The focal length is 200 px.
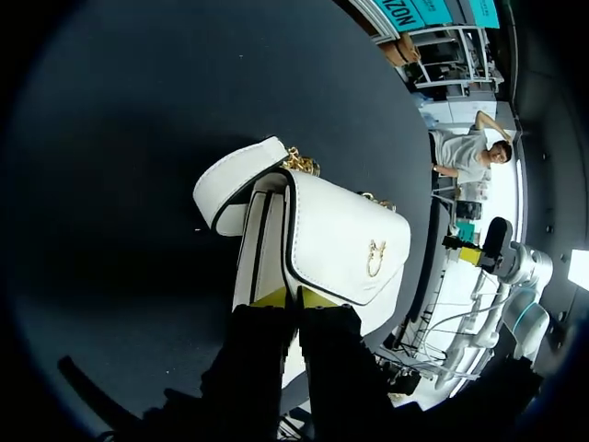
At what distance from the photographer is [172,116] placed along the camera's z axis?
0.291ft

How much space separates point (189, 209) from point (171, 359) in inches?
4.56

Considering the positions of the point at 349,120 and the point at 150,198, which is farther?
the point at 349,120

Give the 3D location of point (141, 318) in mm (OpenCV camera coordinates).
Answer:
(-99, 64, 84)

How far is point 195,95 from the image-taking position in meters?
0.095

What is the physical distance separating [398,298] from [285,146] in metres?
0.466

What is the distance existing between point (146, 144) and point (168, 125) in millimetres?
17

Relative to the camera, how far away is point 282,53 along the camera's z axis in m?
0.131

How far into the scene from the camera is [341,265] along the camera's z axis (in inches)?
4.39

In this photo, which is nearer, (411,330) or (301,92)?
(301,92)

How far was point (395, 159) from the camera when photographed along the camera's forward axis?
0.301 metres

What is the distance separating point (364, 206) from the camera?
0.131 m

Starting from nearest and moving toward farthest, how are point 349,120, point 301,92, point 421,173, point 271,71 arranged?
point 271,71 < point 301,92 < point 349,120 < point 421,173

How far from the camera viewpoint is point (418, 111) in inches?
17.66

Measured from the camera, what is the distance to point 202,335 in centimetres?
11.4

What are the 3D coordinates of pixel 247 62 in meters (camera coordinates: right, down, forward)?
(-0.037, -0.122, 0.112)

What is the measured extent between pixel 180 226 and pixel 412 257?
0.528 metres
